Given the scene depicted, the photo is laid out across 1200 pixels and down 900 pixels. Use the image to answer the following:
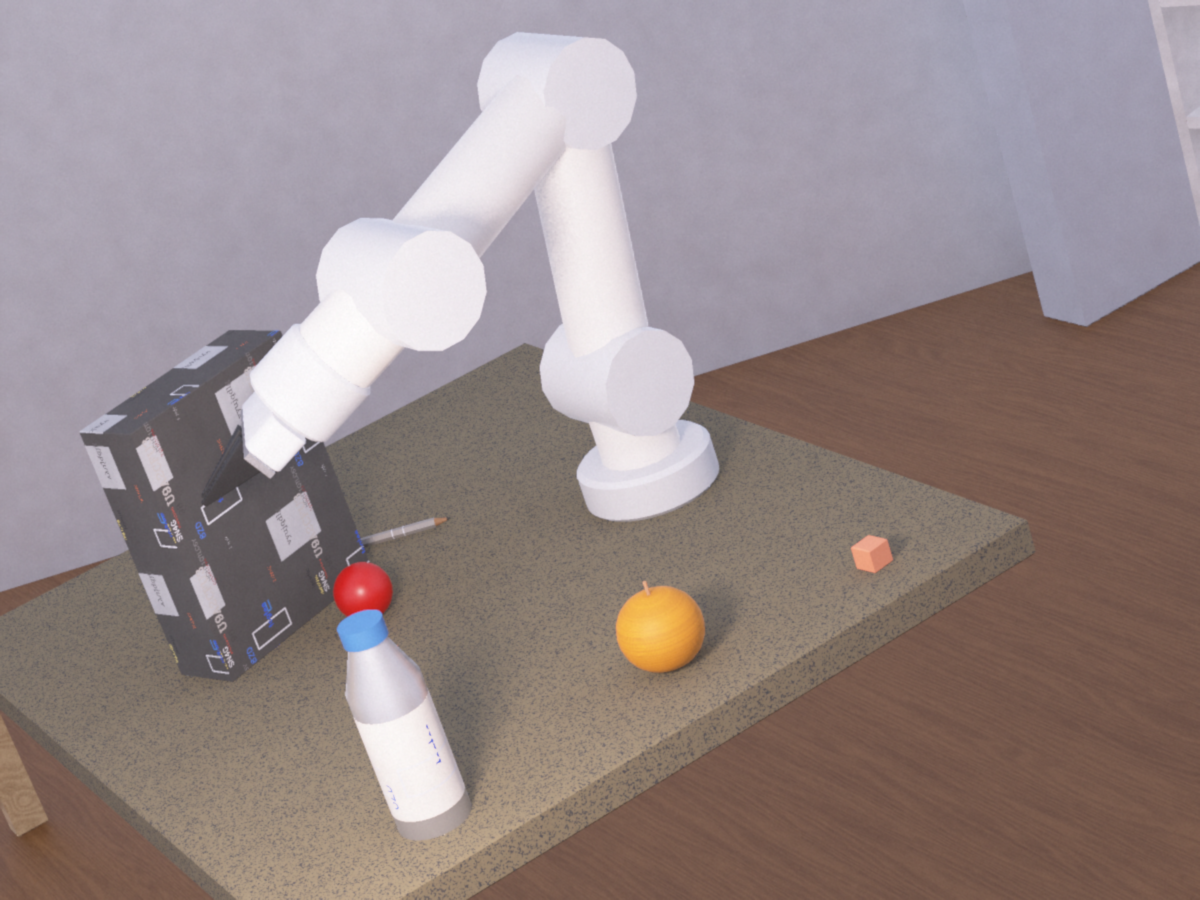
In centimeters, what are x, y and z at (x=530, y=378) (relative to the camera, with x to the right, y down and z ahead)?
(-6.2, -6.4, 243.2)

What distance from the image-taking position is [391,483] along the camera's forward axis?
2.312m

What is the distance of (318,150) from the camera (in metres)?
4.365

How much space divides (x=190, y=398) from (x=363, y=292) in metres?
0.240

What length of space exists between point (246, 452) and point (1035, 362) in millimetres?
2509

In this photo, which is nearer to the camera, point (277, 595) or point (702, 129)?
point (277, 595)

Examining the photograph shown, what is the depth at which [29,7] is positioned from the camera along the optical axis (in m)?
4.245

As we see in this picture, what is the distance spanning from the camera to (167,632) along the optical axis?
6.810 ft

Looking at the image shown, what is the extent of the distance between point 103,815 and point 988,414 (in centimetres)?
142.7

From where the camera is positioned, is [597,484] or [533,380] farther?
[533,380]

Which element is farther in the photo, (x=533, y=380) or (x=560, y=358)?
(x=533, y=380)

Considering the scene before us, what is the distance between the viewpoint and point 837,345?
4490mm

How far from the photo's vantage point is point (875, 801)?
10.552ft

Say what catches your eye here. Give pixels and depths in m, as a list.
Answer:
- cube (872, 554): 1.895 m
- box (235, 545): 2.052 m

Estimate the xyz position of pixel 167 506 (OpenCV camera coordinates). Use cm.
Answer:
(-31.9, 4.2, 200.1)

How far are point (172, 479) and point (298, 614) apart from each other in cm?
16.7

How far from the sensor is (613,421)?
2055 millimetres

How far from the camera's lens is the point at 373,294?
5.980ft
